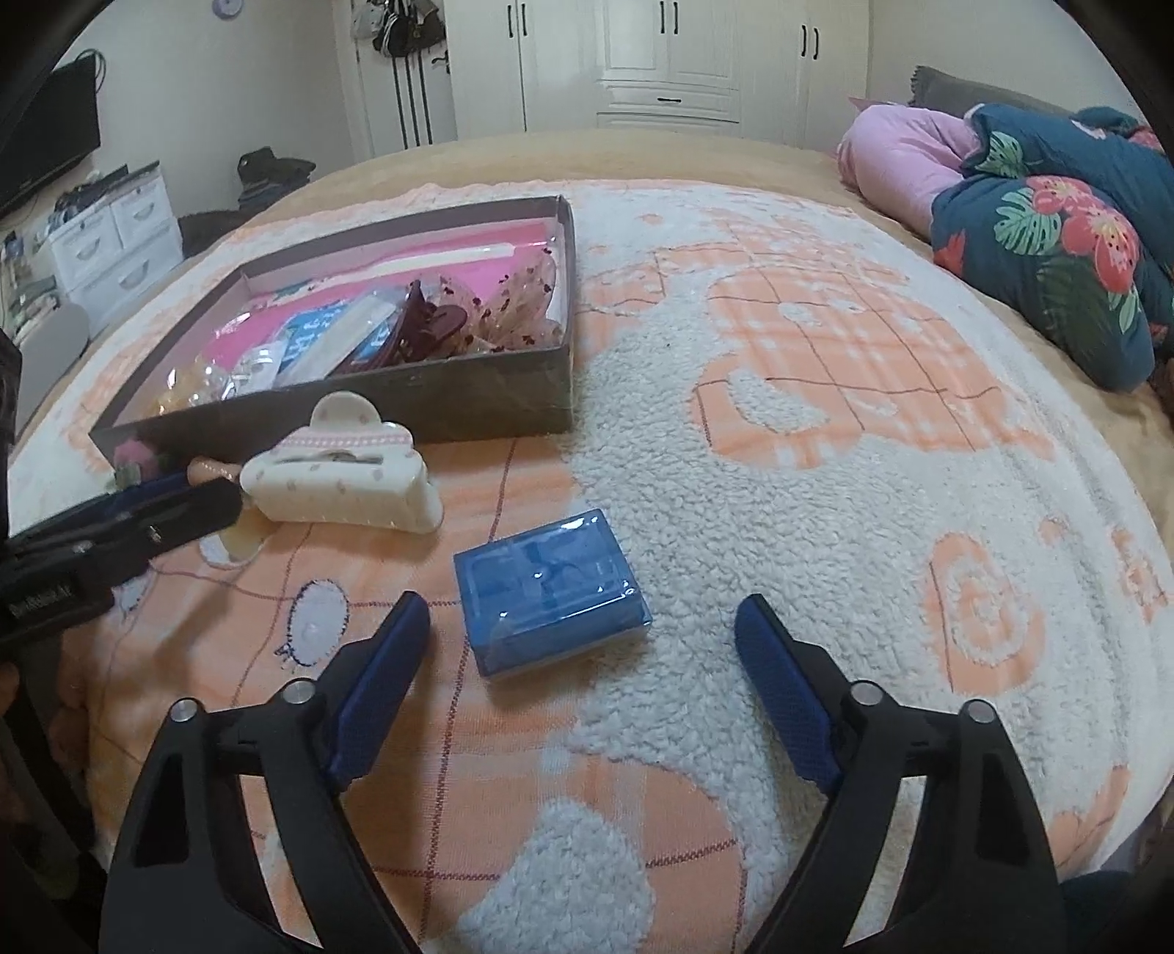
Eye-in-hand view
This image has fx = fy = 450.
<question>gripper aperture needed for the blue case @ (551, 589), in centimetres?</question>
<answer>4.0 centimetres</answer>
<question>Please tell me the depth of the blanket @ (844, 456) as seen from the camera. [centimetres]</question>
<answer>15.4 centimetres</answer>
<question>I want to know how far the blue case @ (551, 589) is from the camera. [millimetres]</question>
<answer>101 millimetres</answer>
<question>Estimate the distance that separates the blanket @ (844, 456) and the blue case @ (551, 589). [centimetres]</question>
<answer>12.6 centimetres</answer>
